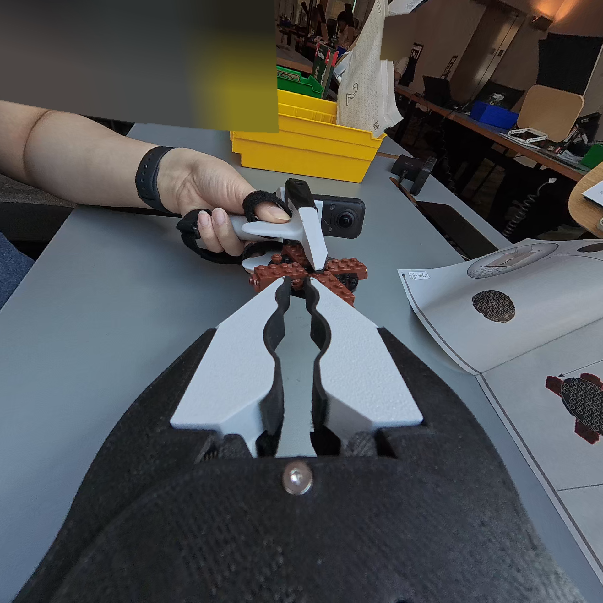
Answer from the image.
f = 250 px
### Give me the depth of pixel x=377, y=434.
6.3 cm

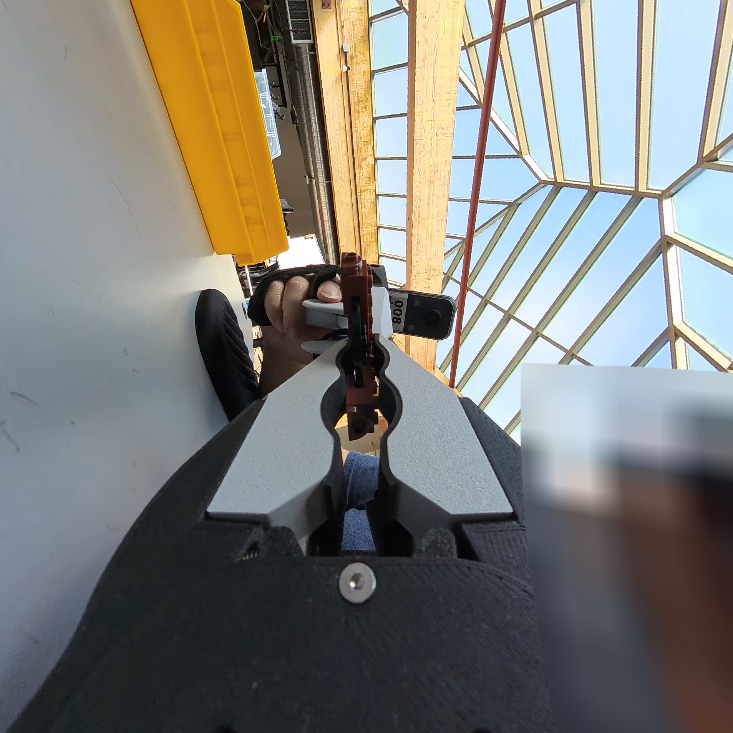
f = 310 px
### Give me the depth of pixel x=313, y=251.
393.4 cm

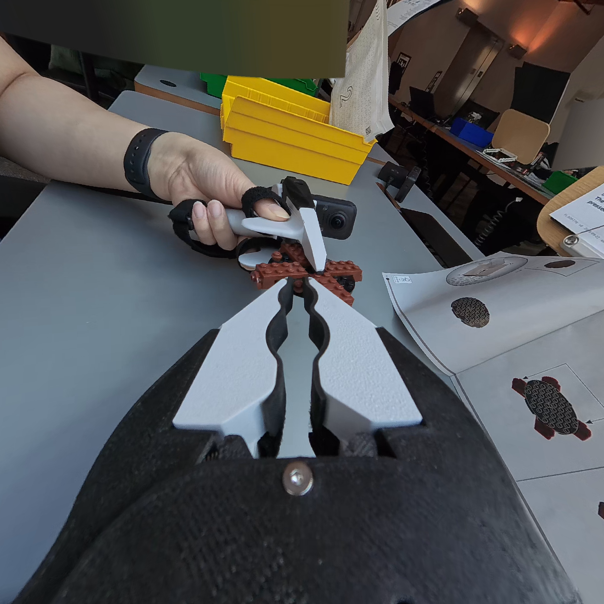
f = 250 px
### Give me the depth of pixel x=435, y=249.
50.7 cm

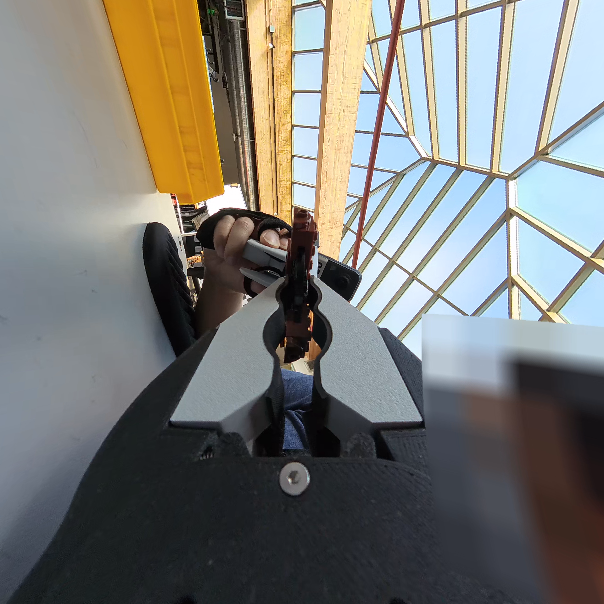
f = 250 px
### Give me the depth of pixel x=584, y=156.
338.3 cm

